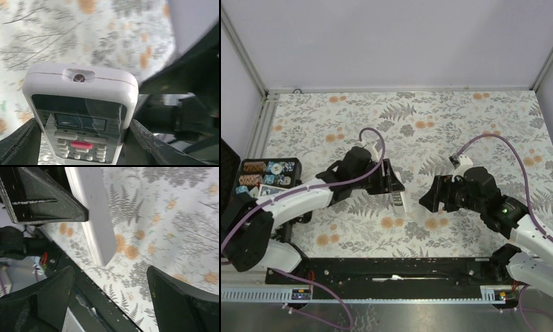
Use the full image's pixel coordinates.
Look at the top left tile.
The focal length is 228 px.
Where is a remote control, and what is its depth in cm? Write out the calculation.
Pixel: (79, 105)
Edge pixels: (32, 109), (130, 122)
Size in the image = √((130 - 32)² + (122 - 109)²) = 99 px
True size ≈ 5.0 cm
Depth = focal length · true size / size in the image = 228 · 5.0 / 99 = 11.5 cm
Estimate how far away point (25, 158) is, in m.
0.10
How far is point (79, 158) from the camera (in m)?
0.17
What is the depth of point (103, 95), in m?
0.10
